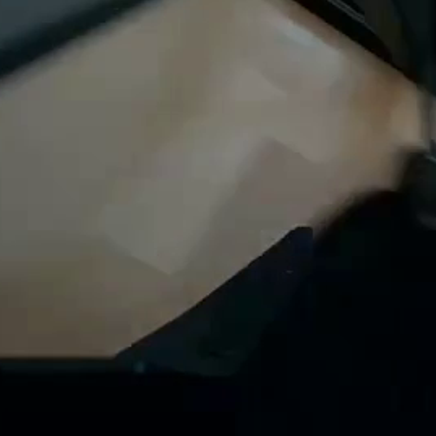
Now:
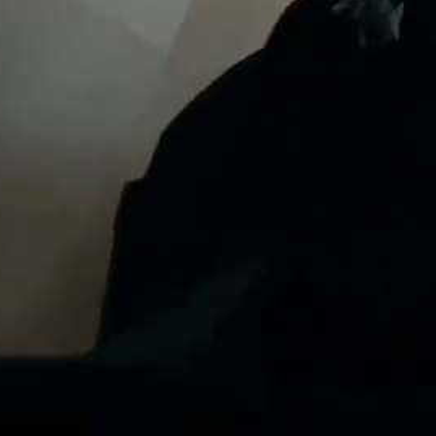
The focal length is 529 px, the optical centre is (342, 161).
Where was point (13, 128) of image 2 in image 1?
[6, 355]
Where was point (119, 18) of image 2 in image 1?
[143, 242]
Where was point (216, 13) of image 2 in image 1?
[244, 233]
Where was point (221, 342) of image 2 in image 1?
on the gripper
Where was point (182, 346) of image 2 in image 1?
on the gripper
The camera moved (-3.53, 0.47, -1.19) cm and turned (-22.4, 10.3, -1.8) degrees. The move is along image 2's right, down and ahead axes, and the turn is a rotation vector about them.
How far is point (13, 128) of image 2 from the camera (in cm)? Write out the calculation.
Match in image 1: (6, 355)
Lens distortion: too large to triangulate
Estimated depth ≈ 17.8 cm
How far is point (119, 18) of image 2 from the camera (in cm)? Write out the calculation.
Match in image 1: (143, 242)
Lens distortion: small
Without the rotation = (143, 242) rotated by (22.4, -10.3, 1.8) degrees = (19, 21)
Disparity in x = 19 − 119 = -100 px
Pixels from centre = 19 − 342 = -323 px
Depth = (focal length × move right − pixels from centre × move ahead) ÷ disparity = (529 × (-3.53) − (-323) × (-1.19)) ÷ (-100) = (-1867.37 − 384.37) ÷ (-100) = -2251.74 ÷ (-100) = 22.5 cm
